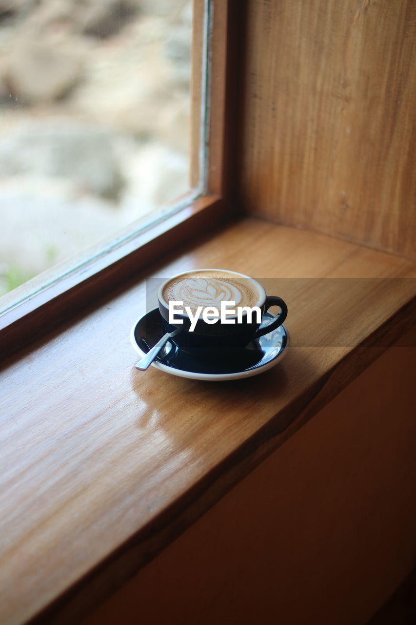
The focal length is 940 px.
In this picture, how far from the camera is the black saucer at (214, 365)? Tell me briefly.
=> From the viewpoint of this photo, the black saucer at (214, 365) is 914 mm away.
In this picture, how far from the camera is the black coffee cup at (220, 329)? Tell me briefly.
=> From the viewpoint of this photo, the black coffee cup at (220, 329) is 888 mm away.
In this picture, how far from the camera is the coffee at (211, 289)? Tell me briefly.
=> From the viewpoint of this photo, the coffee at (211, 289) is 933 mm away.
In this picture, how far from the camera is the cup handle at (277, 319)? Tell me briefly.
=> From the viewpoint of this photo, the cup handle at (277, 319) is 927 mm away.
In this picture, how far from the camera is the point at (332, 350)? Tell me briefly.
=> From the viewpoint of this photo, the point at (332, 350) is 973 mm away.
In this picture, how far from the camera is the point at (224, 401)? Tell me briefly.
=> From the viewpoint of this photo, the point at (224, 401) is 905 mm away.
